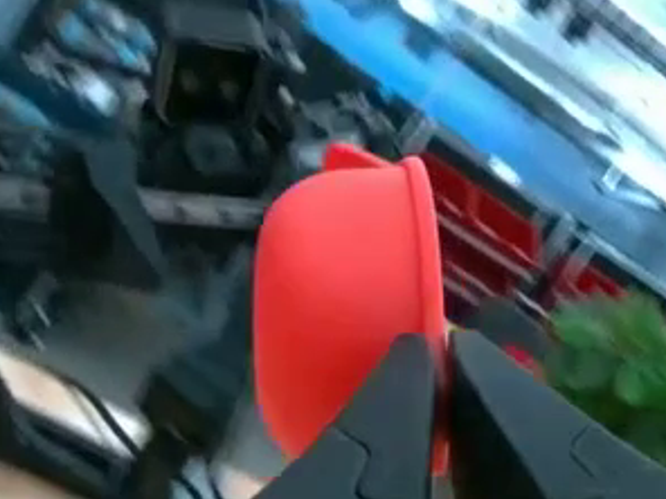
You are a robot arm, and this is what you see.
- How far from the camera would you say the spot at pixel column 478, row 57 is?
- 471.9 centimetres
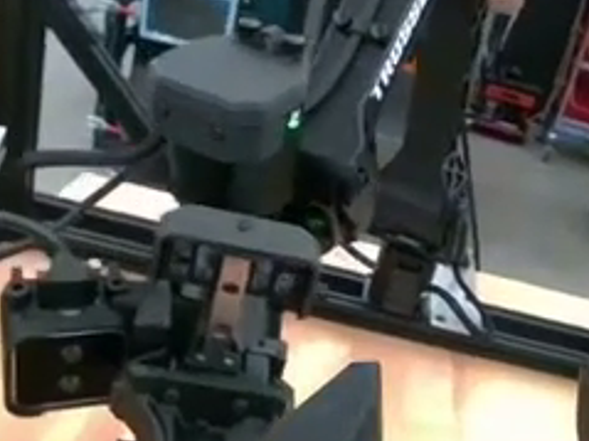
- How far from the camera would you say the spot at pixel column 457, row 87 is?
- 61.4 centimetres
